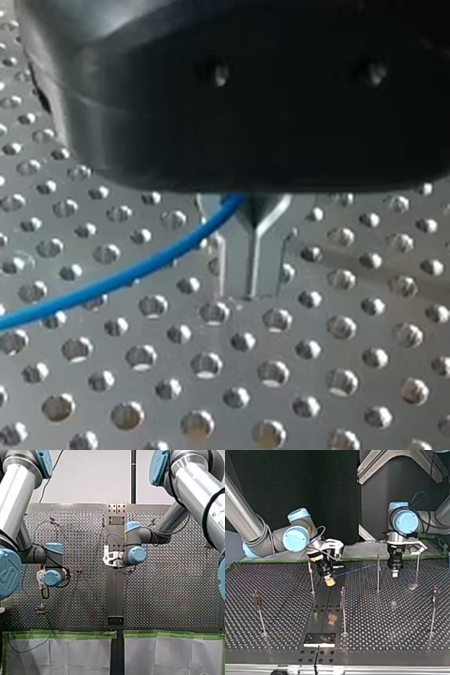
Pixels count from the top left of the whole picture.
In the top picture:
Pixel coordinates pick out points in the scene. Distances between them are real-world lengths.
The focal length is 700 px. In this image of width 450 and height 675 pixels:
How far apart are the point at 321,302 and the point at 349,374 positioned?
27mm

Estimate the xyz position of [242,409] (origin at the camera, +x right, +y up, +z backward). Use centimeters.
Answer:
(0.5, -5.3, -20.1)

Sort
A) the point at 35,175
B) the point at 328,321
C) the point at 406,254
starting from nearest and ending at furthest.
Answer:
the point at 328,321, the point at 406,254, the point at 35,175

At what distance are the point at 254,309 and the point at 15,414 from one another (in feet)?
0.260

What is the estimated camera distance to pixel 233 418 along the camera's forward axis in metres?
0.199

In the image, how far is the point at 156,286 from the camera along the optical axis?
23.1cm

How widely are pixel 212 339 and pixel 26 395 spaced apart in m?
0.057

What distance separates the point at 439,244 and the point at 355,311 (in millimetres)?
44

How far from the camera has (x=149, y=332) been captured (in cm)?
21.8

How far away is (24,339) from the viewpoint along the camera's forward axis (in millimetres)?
216

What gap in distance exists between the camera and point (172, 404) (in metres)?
0.200

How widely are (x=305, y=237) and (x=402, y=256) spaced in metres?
0.033

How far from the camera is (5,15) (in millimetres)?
349

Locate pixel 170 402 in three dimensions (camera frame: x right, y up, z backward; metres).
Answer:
(-0.016, -0.051, -0.201)

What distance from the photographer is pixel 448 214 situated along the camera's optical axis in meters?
0.264

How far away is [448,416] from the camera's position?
20.2 cm

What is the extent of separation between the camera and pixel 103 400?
0.659 ft

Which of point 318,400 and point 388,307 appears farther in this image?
point 388,307

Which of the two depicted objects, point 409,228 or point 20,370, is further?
point 409,228

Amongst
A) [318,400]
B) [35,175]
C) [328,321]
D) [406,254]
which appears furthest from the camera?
[35,175]

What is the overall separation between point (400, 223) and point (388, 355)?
0.189 ft

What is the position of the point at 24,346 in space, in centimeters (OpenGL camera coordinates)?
(-6.1, -3.7, -21.3)
